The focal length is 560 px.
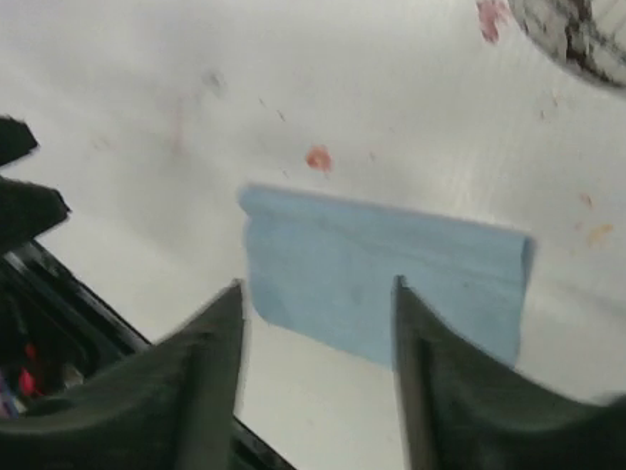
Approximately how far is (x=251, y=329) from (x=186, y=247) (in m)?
0.06

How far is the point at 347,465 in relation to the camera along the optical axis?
268 millimetres

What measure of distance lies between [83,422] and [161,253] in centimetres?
26.6

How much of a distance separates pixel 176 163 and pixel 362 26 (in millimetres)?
134

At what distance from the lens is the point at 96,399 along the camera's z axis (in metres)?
0.08

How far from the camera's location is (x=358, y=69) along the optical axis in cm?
22.2

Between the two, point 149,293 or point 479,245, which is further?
point 149,293

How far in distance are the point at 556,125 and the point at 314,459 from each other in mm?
197

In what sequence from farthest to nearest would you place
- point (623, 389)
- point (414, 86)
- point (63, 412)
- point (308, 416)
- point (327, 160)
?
point (308, 416), point (327, 160), point (414, 86), point (623, 389), point (63, 412)

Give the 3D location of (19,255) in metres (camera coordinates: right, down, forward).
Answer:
(-0.228, 0.015, 0.445)

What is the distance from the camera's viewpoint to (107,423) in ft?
0.22

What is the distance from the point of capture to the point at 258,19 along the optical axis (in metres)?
0.25

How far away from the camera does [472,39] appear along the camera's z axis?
0.628ft

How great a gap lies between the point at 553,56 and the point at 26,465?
0.503 feet

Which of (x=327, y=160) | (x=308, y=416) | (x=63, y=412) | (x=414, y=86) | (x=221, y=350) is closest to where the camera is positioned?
(x=63, y=412)

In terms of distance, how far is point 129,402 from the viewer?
0.08 metres

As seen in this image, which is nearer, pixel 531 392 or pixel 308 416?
pixel 531 392

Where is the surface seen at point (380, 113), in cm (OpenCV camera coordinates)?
(2.7, -4.8, 22.0)

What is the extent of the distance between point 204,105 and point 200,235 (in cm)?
6.9

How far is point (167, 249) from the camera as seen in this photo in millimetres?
323

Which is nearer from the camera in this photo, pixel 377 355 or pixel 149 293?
pixel 377 355

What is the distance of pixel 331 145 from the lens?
0.24 meters

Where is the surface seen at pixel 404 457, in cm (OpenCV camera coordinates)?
(4.0, 9.8, 24.6)
